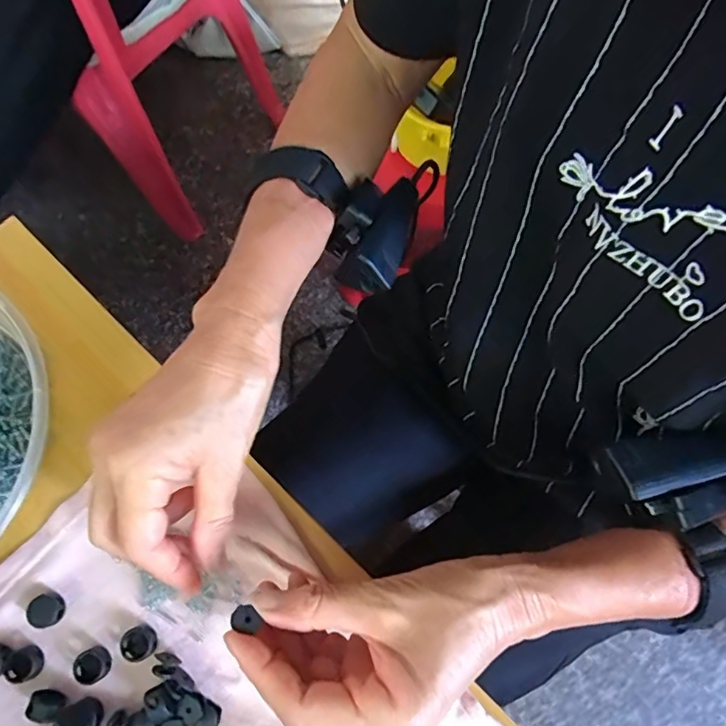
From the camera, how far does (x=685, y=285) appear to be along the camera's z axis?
8.69 inches

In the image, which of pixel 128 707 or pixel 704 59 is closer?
pixel 704 59

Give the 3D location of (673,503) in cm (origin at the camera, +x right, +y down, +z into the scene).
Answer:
(15.3, 7.0, 25.9)

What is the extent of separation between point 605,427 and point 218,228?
2.630ft

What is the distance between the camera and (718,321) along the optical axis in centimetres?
21.1

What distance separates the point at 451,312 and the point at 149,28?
0.633 metres

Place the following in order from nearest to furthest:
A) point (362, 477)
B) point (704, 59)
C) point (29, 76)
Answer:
1. point (704, 59)
2. point (362, 477)
3. point (29, 76)

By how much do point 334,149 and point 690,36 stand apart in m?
0.183

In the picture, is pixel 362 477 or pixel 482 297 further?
pixel 362 477

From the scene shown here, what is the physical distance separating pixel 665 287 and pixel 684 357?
0.033 m

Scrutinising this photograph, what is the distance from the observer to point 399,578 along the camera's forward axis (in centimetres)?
23.3

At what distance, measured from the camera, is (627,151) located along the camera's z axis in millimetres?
209

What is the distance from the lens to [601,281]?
0.251 m

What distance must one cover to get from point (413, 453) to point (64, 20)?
0.626 meters

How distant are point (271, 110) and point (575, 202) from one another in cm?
92.3

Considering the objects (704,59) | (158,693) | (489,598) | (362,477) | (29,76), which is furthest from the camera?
(29,76)

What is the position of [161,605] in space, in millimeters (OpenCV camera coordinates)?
(-112, 135, 275)

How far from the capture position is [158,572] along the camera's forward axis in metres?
0.236

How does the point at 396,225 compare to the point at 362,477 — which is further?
the point at 362,477

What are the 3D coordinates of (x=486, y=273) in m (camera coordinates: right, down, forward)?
(0.070, -0.050, 0.304)

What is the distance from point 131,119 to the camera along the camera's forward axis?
75.1 cm

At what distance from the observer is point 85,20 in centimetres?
61.8

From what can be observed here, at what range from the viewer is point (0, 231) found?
358mm
